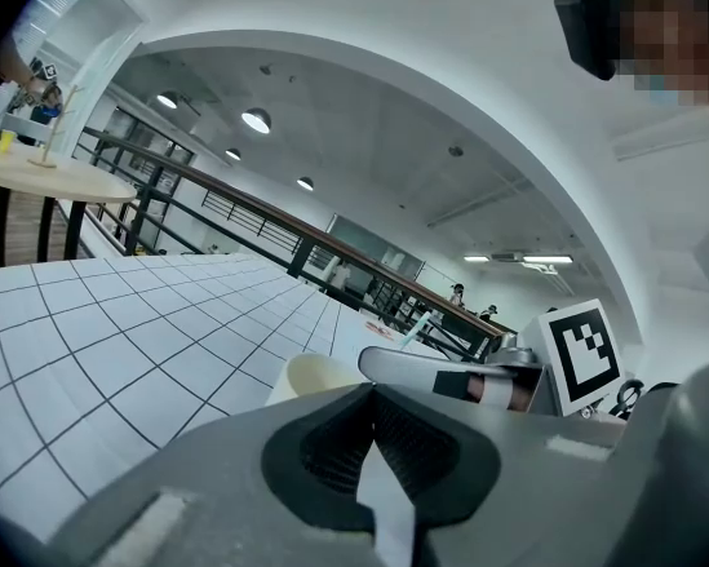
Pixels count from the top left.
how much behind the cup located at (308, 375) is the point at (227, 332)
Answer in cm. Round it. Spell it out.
Ten centimetres.

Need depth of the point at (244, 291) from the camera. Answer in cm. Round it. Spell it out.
Forty-three centimetres.

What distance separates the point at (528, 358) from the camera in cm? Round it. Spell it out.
Eleven centimetres.

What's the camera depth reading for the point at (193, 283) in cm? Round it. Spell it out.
Thirty-two centimetres.

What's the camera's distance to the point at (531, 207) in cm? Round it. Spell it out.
Two hundred sixty-one centimetres.

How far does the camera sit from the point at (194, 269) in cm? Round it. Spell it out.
Thirty-eight centimetres.

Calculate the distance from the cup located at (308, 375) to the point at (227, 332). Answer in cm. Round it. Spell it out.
Eighteen centimetres.

